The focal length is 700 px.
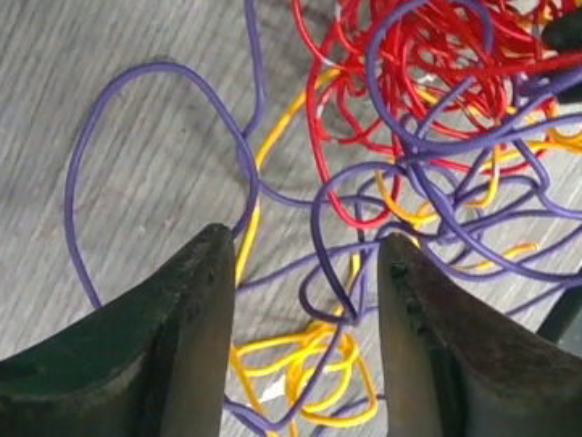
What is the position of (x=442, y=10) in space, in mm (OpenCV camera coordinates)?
(30, -41, 133)

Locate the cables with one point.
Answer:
(439, 74)

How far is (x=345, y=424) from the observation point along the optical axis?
0.242 metres

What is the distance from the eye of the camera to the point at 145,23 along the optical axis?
0.479 ft

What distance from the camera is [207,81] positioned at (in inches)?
6.22

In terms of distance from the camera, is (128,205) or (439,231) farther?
(439,231)

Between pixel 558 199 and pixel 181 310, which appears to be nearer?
pixel 181 310

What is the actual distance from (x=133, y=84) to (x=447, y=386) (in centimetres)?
10.6

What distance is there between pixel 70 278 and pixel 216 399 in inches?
2.56

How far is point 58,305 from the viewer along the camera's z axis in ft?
0.574

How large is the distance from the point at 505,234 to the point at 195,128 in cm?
11.8

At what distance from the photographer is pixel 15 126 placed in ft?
0.482

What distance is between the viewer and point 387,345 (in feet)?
0.401

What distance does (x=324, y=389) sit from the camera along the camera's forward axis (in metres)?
0.233

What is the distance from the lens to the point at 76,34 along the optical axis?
14.2cm

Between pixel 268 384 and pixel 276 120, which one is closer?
pixel 276 120

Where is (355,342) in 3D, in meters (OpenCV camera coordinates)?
(0.021, 0.039, 0.226)

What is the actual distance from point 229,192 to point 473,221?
81mm
